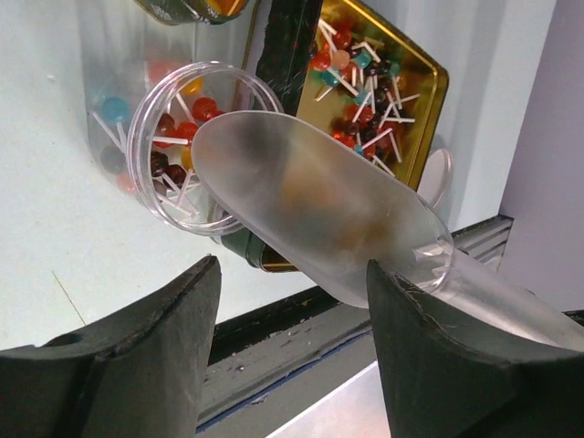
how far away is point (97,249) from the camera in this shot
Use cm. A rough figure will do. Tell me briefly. Along the camera's viewing axis, point (97,249) is 22 centimetres out.
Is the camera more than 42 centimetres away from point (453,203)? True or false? true
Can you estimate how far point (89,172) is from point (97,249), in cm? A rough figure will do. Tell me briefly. Point (97,249) and point (89,172) are 4 centimetres apart.
